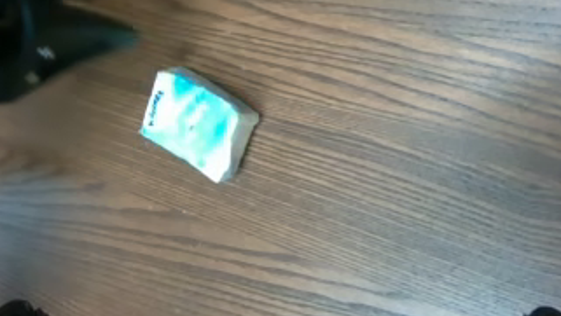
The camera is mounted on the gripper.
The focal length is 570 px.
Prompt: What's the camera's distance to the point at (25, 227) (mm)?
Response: 527 millimeters.

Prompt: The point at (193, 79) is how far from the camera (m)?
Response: 0.383 meters.

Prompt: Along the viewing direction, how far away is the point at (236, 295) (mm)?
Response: 422 millimeters.

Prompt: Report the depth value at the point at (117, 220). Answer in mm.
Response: 467 millimeters.

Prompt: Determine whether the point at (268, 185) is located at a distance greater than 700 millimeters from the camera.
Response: No.

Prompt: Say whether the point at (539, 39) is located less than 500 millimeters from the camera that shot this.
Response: Yes.

